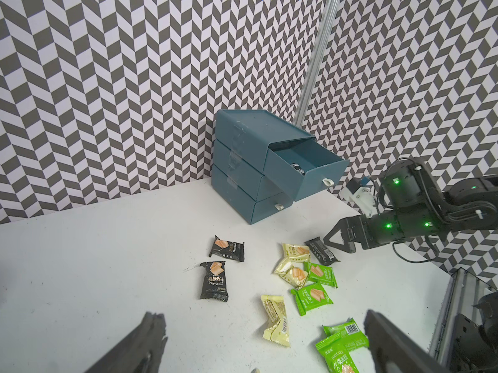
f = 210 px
Prompt: Is the black packet near (214, 280) leftwards compared to the claw? (yes/no)
Response: yes

Prompt: Give the depth of the black packet near (214, 280) relative to the camera. Round it. Say it as you would aloud.
Response: forty-two centimetres

Prompt: What distance lies between the drawer near (254, 183) and the tips of the gripper? Round it. Say it as you would aloud.
Response: forty-three centimetres

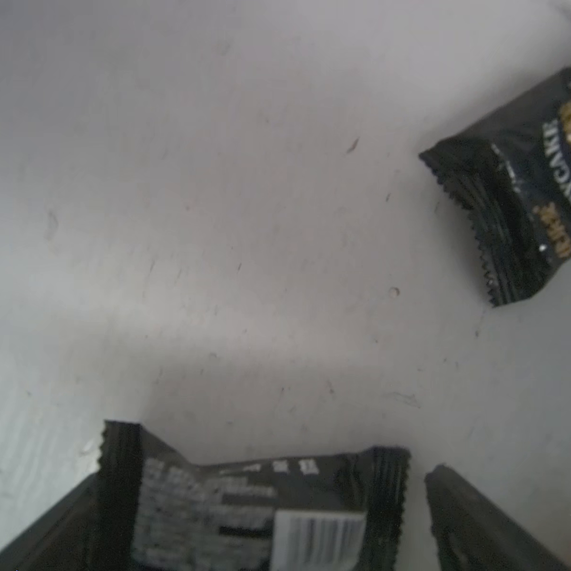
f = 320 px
Prompt: Is the black packet near (547, 169) leftwards compared to the claw? (yes/no)
Response: no

Prompt: Give the depth of the black packet near (547, 169) relative to the camera. Round it. Say it as you would aloud.
Response: nine centimetres

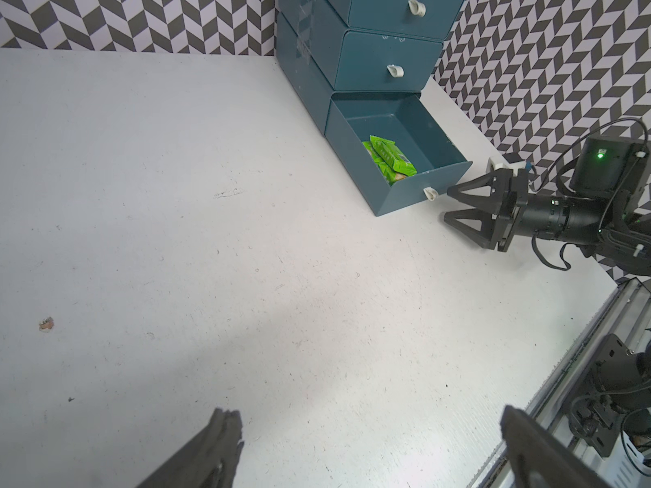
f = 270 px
Prompt: Is the green cookie packet near (384, 146) leftwards compared to the claw? (yes/no)
Response: no

Prompt: Give the depth of the green cookie packet near (384, 146) relative to the camera. Round it. Say it as you would aloud.
Response: forty-seven centimetres

